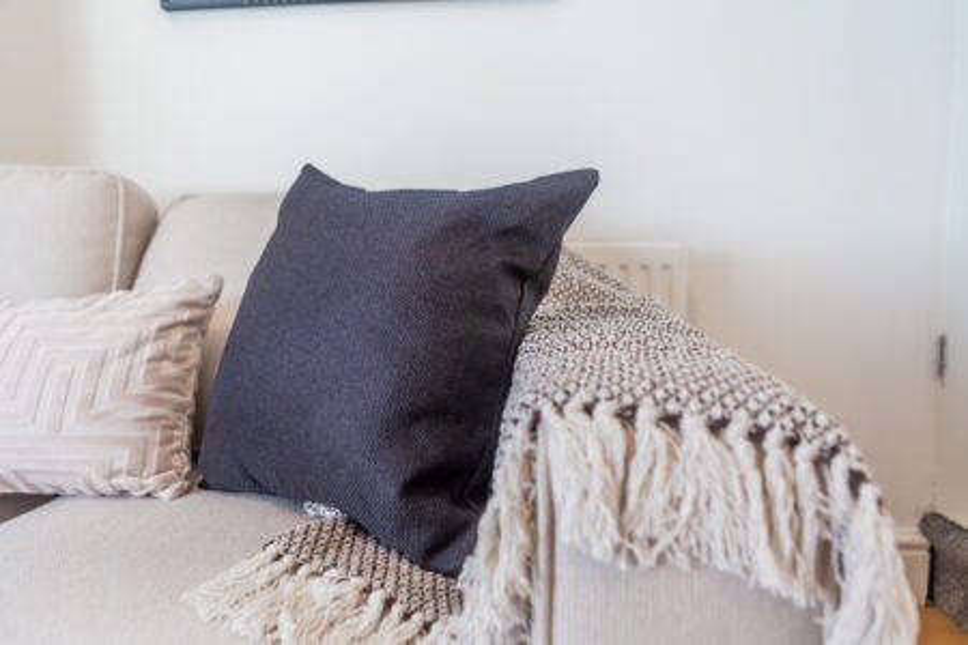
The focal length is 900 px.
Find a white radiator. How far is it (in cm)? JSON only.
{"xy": [644, 269], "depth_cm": 167.0}
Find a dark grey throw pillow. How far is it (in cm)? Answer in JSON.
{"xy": [386, 351], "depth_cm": 109.5}
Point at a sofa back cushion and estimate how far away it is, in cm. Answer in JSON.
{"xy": [211, 254], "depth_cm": 145.9}
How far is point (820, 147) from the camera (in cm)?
166.7
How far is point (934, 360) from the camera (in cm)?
169.3
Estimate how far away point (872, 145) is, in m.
1.659
